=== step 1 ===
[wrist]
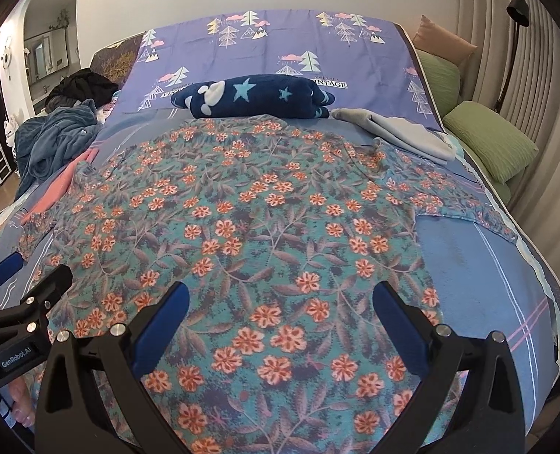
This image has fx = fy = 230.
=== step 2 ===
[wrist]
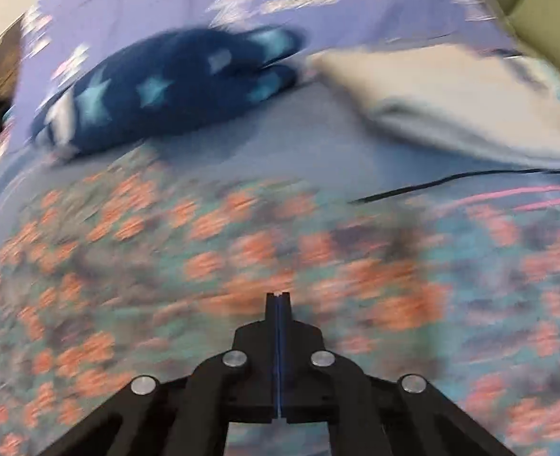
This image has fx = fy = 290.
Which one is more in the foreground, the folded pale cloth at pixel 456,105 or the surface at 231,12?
The folded pale cloth at pixel 456,105.
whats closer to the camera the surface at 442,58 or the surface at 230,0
The surface at 442,58.
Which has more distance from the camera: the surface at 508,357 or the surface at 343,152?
The surface at 343,152.
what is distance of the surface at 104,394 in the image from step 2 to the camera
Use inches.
About 4.6 inches.
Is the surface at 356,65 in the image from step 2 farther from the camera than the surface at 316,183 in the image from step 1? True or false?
False.
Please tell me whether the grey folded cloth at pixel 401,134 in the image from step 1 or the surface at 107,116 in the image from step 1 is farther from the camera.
The surface at 107,116 in the image from step 1.
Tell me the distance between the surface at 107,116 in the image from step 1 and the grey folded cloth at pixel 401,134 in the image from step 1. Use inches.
About 45.1 inches.
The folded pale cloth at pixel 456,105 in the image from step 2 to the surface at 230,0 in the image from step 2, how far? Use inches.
About 24.2 inches.
